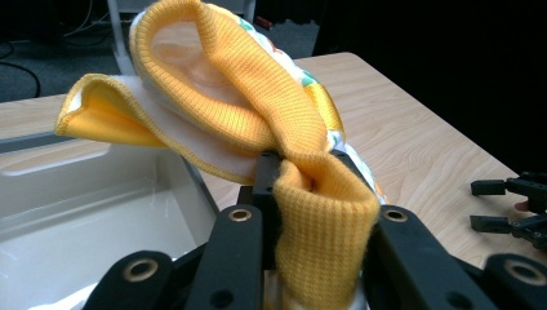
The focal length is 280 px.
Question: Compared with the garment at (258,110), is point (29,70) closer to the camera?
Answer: no

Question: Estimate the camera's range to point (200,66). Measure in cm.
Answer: approximately 11.2 cm

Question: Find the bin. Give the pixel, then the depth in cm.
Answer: (97,194), 28.7 cm

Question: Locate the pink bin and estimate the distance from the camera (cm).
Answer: pink bin not found

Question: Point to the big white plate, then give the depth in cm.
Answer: not in frame

